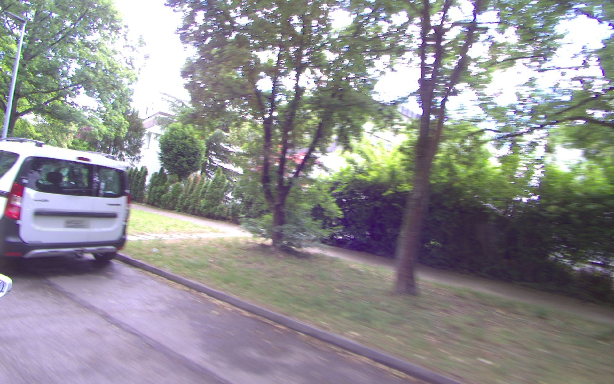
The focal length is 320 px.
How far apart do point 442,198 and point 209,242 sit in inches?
271

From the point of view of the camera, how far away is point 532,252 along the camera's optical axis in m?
8.51

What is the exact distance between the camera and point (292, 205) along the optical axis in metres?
8.27

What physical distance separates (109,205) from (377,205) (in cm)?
833

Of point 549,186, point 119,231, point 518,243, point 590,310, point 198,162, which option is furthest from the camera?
point 198,162

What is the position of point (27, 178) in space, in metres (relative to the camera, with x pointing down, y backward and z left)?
(-0.29, -4.23, 3.76)

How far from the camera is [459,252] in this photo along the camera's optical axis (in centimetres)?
972

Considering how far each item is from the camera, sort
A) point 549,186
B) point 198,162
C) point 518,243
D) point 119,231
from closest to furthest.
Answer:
point 119,231 → point 549,186 → point 518,243 → point 198,162

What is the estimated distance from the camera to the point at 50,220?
14.1ft

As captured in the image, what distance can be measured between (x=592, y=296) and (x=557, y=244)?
56.6 inches

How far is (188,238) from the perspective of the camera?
851 centimetres

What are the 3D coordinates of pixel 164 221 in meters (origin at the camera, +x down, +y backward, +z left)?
(0.68, -10.75, 4.90)

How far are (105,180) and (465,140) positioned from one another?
8.46 metres

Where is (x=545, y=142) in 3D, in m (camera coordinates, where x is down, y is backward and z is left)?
(-1.36, -7.74, -5.82)

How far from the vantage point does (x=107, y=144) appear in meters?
19.4

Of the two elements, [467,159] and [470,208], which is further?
[470,208]

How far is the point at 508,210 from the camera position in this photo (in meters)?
8.64

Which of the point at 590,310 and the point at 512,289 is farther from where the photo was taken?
the point at 512,289

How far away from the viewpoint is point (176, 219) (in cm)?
1181

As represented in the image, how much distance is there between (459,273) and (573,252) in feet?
9.00

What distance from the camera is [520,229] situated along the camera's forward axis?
852cm

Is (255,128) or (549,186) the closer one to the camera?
(549,186)

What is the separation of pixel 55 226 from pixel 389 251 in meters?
8.92
